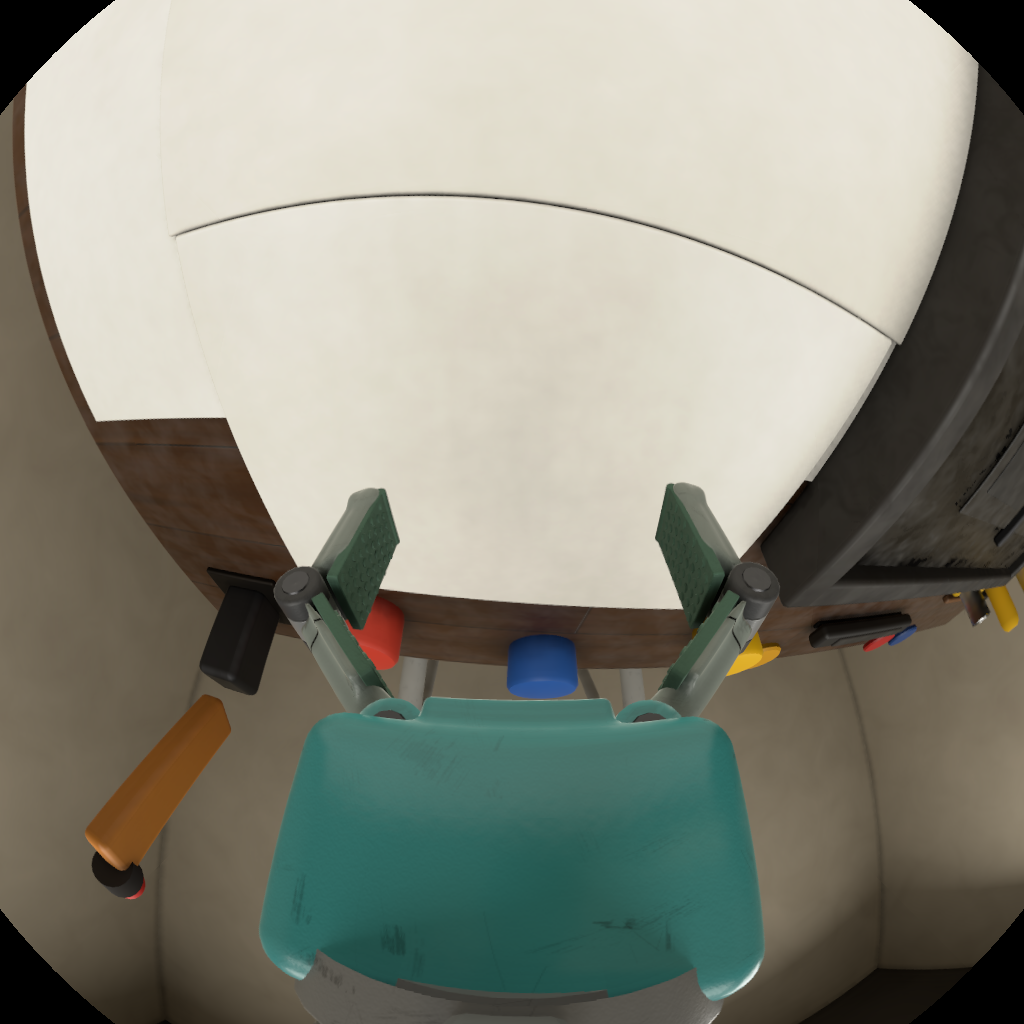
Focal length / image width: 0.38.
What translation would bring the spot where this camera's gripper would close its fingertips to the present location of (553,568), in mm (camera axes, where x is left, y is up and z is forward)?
(-36, -55, 240)

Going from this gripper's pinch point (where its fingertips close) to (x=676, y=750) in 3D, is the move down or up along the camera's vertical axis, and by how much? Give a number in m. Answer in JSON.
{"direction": "down", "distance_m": 0.034}

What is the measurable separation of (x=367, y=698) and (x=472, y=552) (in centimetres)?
28.4

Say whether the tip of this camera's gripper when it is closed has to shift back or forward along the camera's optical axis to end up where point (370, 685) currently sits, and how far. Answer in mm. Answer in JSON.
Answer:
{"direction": "back", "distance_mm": 60}

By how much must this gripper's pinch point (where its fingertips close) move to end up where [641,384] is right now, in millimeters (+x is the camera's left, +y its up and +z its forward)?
(-74, 78, 84)

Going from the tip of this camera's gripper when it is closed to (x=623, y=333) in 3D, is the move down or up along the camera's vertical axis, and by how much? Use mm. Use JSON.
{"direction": "up", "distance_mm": 99}

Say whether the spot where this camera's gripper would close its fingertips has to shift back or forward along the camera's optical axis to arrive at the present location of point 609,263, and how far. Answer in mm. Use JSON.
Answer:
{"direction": "forward", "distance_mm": 30}

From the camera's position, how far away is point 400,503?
0.310m

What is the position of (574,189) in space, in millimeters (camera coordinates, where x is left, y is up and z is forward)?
(-30, 154, 140)

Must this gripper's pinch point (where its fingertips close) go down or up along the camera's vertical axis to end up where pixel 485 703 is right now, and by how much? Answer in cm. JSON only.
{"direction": "down", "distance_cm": 3.2}

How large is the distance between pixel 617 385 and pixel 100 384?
0.446 meters

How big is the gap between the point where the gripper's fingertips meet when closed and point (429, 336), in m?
0.129

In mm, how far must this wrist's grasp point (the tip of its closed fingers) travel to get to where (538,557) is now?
231

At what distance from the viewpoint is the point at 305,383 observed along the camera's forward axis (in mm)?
222

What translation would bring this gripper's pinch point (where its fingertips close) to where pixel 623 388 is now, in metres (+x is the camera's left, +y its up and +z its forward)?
(-0.063, 0.075, 0.088)

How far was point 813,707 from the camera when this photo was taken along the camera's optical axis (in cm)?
177.7

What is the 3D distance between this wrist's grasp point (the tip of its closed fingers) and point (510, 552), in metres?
0.224

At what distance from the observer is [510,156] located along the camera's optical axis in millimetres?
129

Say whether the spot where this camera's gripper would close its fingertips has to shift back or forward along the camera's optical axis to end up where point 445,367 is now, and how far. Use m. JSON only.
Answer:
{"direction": "forward", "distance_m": 0.081}
